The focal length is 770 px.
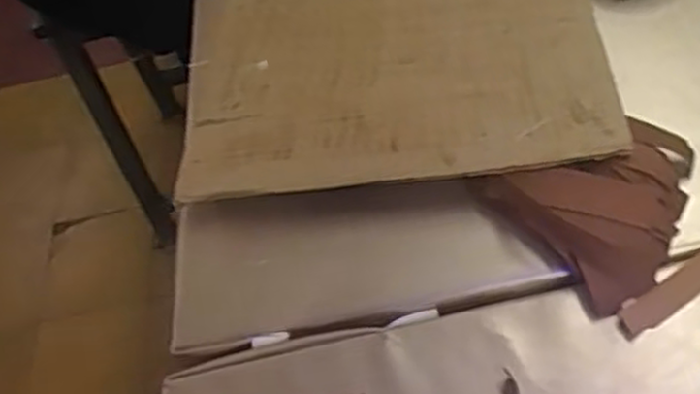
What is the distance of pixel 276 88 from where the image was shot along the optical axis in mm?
578

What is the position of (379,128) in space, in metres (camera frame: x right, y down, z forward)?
(0.021, -0.048, 0.531)

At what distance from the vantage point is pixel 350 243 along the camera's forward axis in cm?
52.3

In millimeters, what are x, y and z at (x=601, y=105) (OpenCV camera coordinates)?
(166, -60, 487)

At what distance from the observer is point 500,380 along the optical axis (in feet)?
1.456

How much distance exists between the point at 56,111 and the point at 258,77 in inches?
42.40

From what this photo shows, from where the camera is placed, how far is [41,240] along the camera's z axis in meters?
1.448

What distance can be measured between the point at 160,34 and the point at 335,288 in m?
0.616

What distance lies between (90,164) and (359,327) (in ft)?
3.707

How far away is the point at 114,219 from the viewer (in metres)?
1.438

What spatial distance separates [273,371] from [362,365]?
55mm

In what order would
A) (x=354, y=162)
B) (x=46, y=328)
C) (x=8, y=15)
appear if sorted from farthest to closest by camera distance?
(x=8, y=15) > (x=46, y=328) > (x=354, y=162)

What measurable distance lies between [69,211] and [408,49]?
41.64 inches

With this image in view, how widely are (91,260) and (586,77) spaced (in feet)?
3.579

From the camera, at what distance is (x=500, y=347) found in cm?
44.9

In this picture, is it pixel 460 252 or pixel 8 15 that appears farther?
pixel 8 15

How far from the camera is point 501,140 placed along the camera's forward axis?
495 mm

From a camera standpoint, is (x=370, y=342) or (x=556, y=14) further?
(x=556, y=14)

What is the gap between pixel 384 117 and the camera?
53.5cm

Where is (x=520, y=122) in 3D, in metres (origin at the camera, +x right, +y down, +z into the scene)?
(0.113, -0.049, 0.498)

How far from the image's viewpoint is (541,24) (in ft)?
1.804

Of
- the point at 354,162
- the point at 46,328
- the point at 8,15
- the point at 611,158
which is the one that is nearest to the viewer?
the point at 611,158
